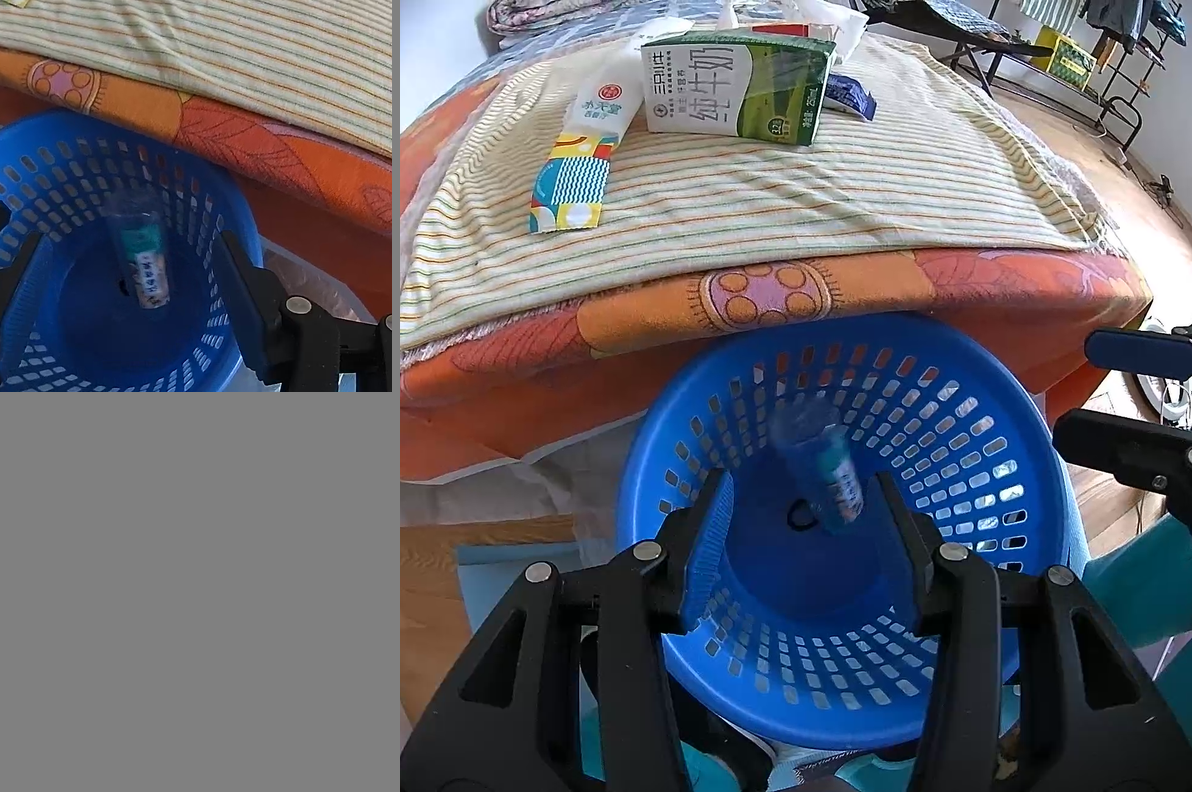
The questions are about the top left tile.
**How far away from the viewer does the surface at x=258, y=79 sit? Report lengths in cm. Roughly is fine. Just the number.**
19

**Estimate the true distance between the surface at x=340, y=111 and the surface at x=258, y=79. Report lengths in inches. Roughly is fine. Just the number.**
2

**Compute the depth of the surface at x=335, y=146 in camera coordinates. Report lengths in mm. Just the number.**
180

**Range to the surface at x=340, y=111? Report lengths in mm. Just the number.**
184

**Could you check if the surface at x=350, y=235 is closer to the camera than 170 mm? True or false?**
false

